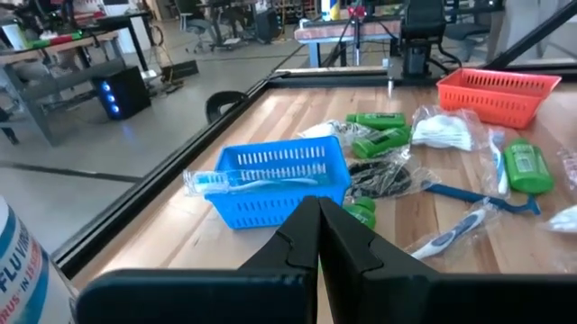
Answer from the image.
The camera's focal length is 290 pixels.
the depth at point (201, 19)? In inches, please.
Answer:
188.0 in
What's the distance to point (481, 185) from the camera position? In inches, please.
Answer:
13.7 in
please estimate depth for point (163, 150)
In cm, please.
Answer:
243.6 cm
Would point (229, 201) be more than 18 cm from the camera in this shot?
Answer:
yes
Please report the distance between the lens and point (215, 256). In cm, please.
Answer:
30.8 cm
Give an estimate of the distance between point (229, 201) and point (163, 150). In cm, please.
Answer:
235.2 cm
